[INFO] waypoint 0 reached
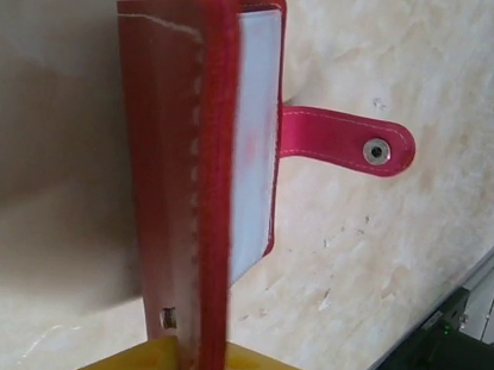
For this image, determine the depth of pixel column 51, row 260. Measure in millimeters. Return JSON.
{"answer_mm": 128}
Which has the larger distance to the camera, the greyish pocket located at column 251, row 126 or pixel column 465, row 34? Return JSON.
{"answer": "pixel column 465, row 34"}
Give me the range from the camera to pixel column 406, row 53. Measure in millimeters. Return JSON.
{"answer_mm": 268}
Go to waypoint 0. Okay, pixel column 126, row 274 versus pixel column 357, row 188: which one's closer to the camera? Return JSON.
{"answer": "pixel column 126, row 274"}
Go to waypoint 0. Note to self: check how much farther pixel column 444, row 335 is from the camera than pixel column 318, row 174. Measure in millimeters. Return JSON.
{"answer_mm": 236}
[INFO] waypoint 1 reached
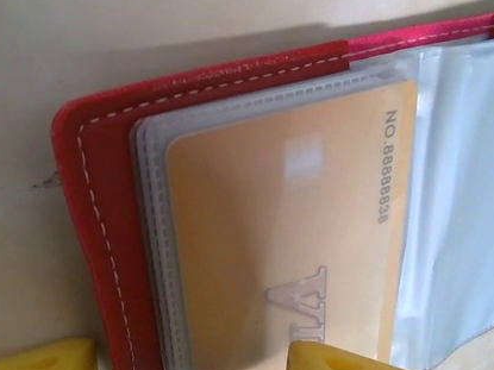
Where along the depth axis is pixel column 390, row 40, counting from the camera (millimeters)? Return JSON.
{"answer_mm": 98}
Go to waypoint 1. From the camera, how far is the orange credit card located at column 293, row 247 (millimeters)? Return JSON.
{"answer_mm": 93}
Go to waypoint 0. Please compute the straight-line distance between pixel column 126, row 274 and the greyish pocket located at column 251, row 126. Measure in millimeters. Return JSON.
{"answer_mm": 64}
